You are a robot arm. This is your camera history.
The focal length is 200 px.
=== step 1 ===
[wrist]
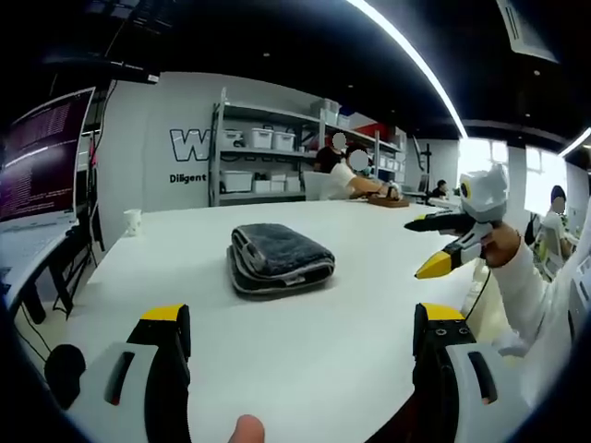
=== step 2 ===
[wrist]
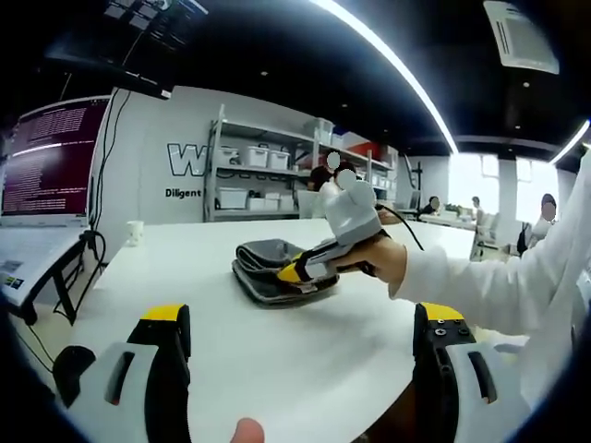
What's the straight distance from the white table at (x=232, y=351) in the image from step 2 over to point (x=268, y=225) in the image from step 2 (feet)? 3.3 feet
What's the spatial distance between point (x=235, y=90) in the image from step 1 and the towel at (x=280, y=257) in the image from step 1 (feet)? 10.2 feet
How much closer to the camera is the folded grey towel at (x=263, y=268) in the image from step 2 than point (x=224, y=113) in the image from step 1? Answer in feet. 6.0 feet
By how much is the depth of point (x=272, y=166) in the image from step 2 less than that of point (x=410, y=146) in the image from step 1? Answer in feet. 9.1 feet
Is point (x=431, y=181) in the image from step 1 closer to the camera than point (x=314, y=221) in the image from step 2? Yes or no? No
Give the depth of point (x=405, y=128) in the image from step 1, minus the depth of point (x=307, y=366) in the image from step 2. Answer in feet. 15.1 feet
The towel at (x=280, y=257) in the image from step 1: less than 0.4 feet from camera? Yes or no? No
